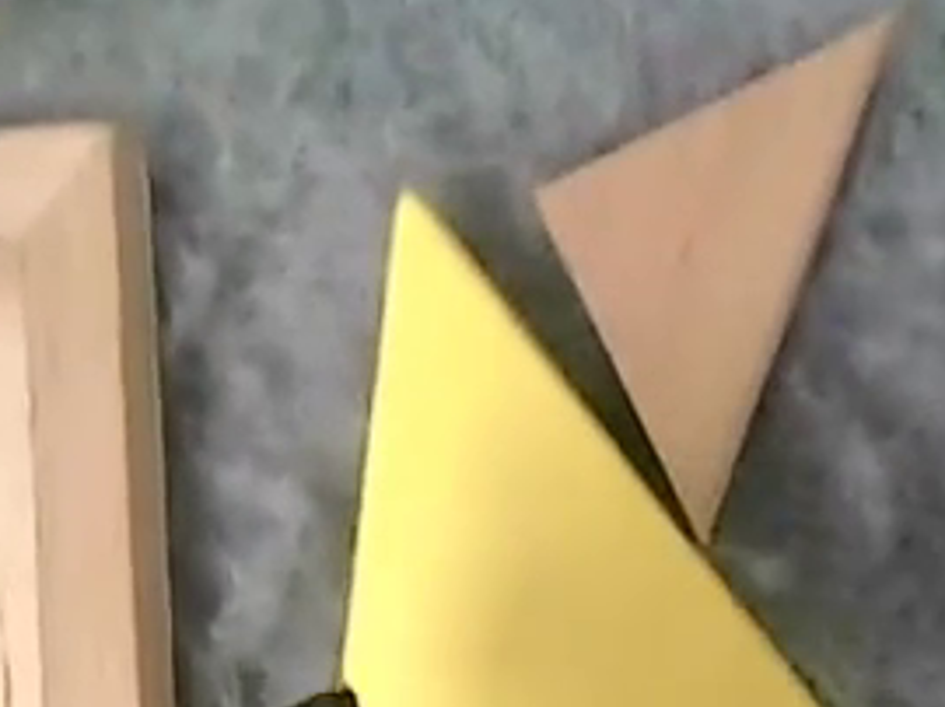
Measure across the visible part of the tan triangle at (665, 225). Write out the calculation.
Actual span ≈ 2.4 cm
Edge pixels: (551, 182), (807, 278)
Apparent span = √((807 − 551)² + (278 − 182)²) = 273 px
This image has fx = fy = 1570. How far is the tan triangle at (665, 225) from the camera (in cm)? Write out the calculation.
Distance = focal length × actual span ÷ apparent span = 1570 × 2.4 ÷ 273 = 13.8 cm
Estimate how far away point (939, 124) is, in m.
0.14
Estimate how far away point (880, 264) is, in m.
0.14
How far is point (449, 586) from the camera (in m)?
0.14
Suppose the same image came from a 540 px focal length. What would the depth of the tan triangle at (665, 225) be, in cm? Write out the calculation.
Distance = focal length × actual span ÷ apparent span = 540 × 2.4 ÷ 273 = 4.7 cm
